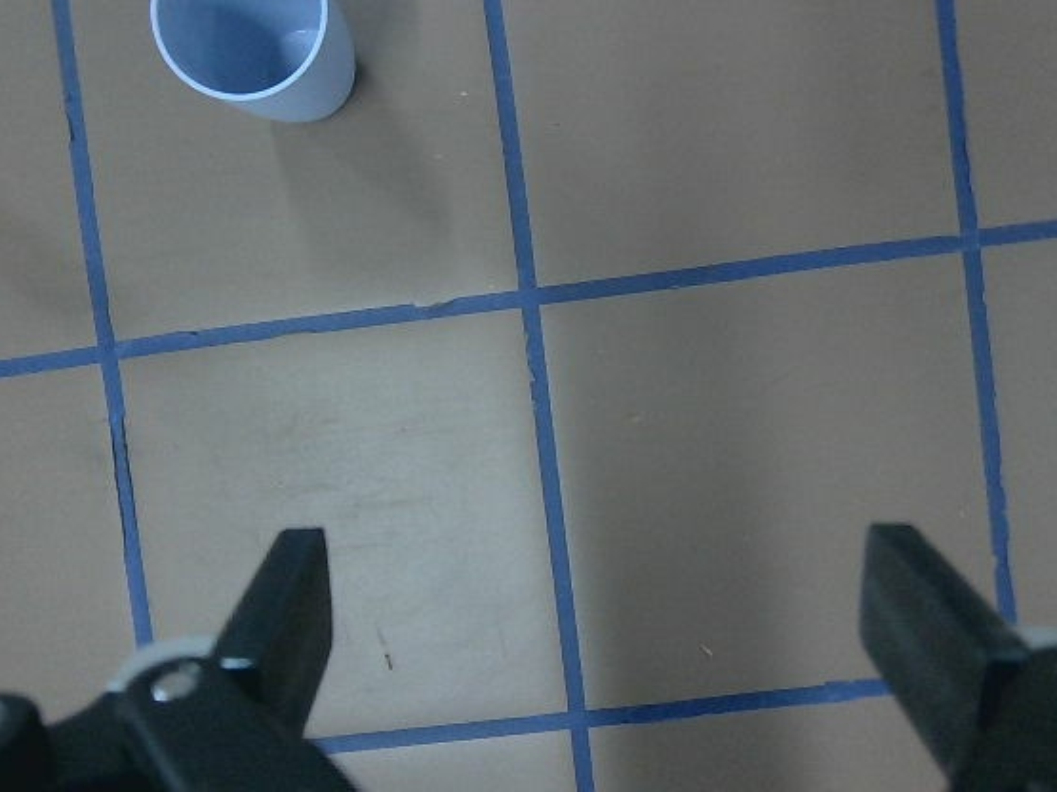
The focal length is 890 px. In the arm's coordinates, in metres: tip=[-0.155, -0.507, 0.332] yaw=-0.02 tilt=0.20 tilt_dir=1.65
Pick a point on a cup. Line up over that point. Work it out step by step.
Cup: at (250, 29)
Going straight down, the gripper lands at: (579, 400)
Error right in the picture ≈ -0.168 m
Error up in the picture ≈ 0.198 m
Picture right, in the arm's axes = (cos(yaw), sin(yaw)) = (cos(-0.02), sin(-0.02)) = (1.000, -0.020)
Picture up, in the arm's axes = (-sin(yaw), cos(yaw)) = (0.020, 1.000)
Move = error right × picture right + error up × picture up = -0.168 × (1.000, -0.020) + 0.198 × (0.020, 1.000) = (-0.164, 0.201) m
Goal = tip + move = (-0.155, -0.507) + (-0.164, 0.201) = (-0.319, -0.306) m
Distance to move = √((-0.164)² + 0.201²) = 0.259 m
Lined up before moving (within 0.02 m)? 0.259 ≥ 0.02, so no
